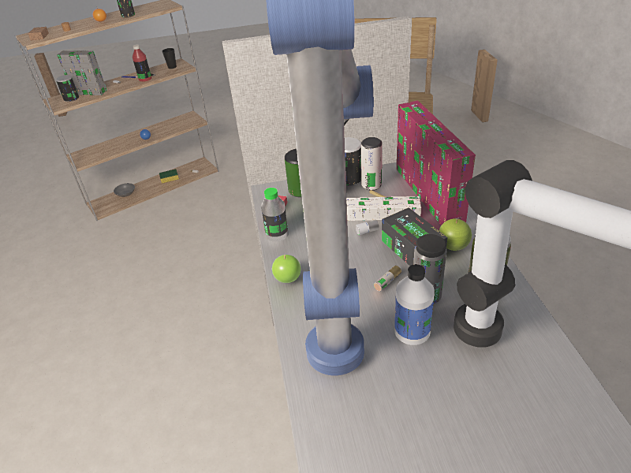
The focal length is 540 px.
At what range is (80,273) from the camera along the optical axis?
2.631 meters

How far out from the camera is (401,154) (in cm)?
142.3

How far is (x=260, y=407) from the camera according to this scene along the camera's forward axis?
198.2 cm

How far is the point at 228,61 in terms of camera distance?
155.1 cm

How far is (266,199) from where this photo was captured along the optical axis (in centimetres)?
121.9

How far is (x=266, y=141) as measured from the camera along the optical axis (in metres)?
1.734

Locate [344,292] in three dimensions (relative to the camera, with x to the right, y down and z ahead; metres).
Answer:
(0.047, 0.092, 0.872)

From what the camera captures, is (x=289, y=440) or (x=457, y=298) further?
(x=289, y=440)

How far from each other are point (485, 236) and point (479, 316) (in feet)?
0.600

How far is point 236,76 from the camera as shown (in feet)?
5.197

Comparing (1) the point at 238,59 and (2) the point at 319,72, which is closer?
(2) the point at 319,72

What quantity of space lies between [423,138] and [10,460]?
5.861 feet

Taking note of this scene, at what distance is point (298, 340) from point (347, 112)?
450 mm

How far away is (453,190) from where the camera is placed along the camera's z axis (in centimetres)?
119.9

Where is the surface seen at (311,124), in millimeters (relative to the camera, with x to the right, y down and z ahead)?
(-4, -136, 653)

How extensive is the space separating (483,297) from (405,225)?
315 mm

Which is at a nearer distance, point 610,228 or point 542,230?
point 610,228
